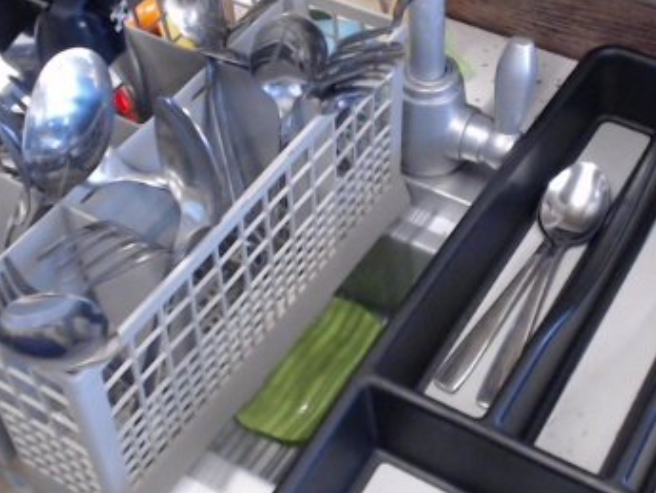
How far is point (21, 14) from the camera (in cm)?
51.4
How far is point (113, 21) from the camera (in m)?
0.452
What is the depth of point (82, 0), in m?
0.450
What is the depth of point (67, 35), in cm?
45.8
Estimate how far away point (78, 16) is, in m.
0.451
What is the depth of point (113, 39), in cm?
49.1
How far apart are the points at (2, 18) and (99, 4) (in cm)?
7.7
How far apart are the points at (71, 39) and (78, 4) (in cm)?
1.7
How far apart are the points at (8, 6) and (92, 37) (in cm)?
6.7
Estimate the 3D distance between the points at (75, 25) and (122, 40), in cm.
4.2
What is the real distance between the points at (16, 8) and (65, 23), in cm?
7.2
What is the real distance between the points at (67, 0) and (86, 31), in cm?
1.5
